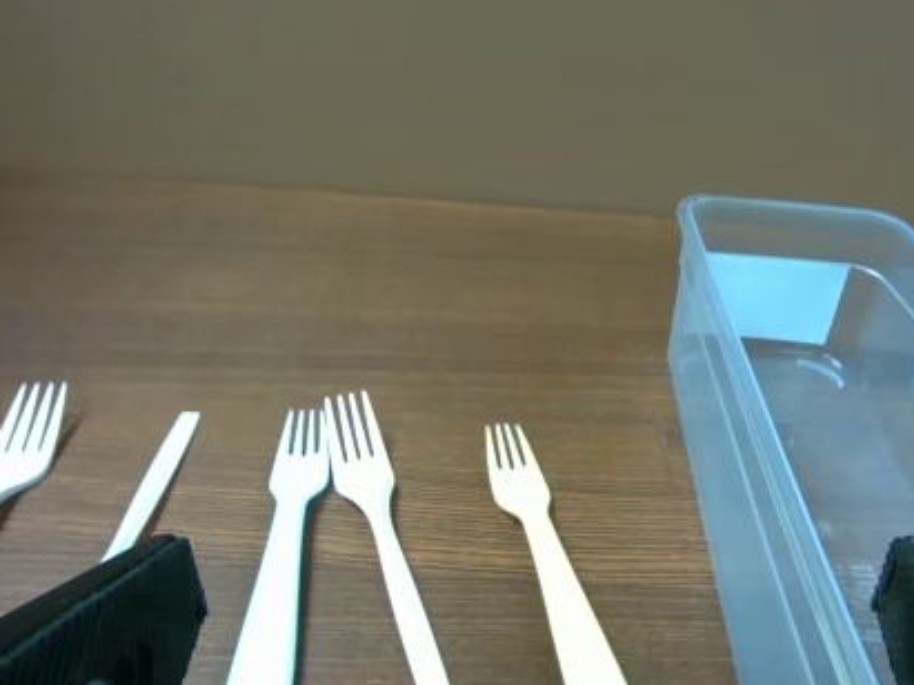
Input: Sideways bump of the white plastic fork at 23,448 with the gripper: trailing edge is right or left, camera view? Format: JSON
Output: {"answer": "right"}
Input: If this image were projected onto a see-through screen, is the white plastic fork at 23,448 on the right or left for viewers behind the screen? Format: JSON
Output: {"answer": "right"}
